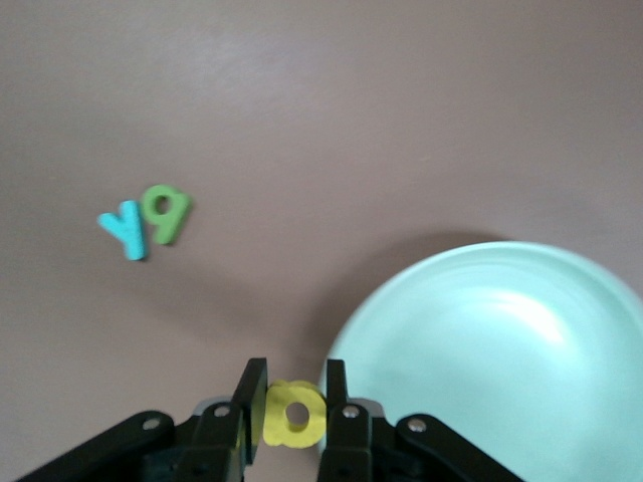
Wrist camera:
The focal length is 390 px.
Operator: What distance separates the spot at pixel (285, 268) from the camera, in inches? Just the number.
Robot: 9.3
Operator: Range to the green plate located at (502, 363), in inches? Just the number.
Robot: 9.2
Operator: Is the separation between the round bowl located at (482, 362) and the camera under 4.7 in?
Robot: no
